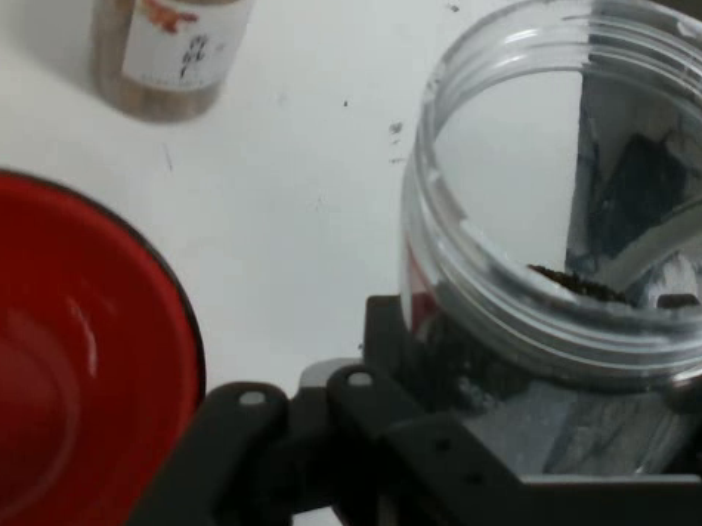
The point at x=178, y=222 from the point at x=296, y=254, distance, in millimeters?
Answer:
Roughly 55 millimeters.
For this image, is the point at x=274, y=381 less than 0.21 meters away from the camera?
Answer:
no
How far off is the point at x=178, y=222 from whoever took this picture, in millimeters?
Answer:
I'd say 403 millimeters.
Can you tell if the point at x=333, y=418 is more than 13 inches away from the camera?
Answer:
no
